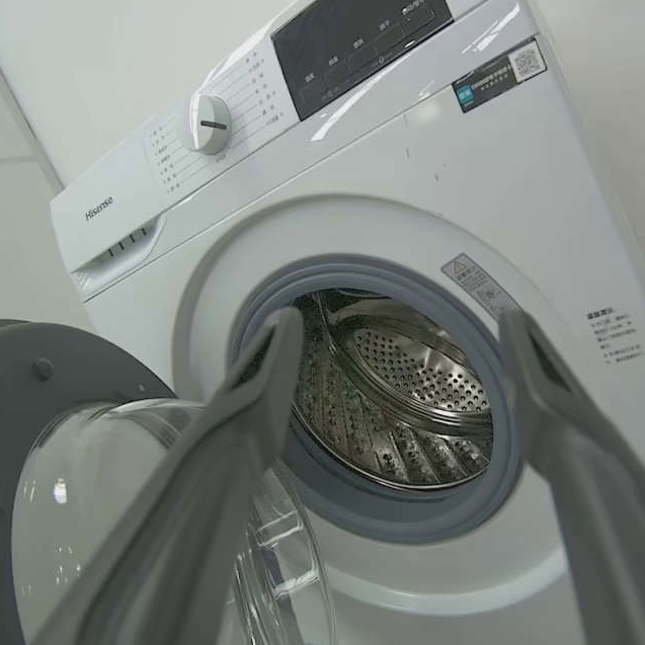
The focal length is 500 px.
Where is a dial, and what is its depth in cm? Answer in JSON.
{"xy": [207, 127], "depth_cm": 46.0}
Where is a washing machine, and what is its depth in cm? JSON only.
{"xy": [359, 195], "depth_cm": 43.1}
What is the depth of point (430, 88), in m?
0.379
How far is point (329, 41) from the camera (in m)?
0.407
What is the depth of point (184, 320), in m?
0.582
